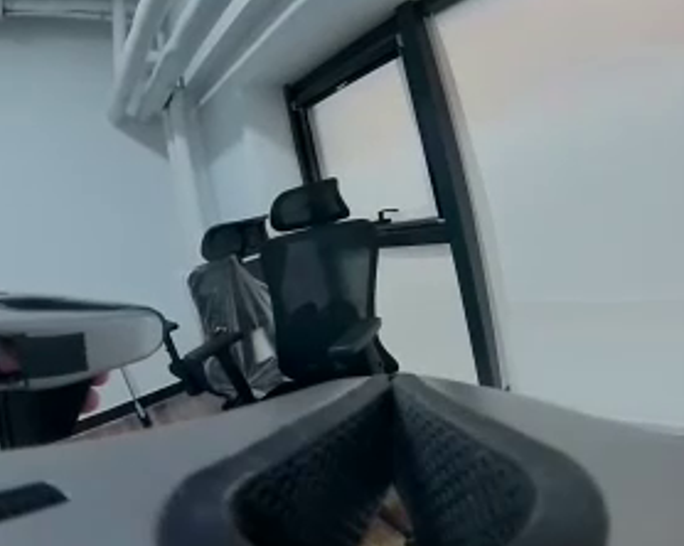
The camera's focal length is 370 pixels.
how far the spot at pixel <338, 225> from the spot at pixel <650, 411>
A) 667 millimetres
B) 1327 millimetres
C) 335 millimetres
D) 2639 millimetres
B
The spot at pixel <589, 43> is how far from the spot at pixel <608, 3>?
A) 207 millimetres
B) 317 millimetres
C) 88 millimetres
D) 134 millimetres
D
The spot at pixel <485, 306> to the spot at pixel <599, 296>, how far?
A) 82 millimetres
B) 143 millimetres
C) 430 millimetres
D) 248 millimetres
C
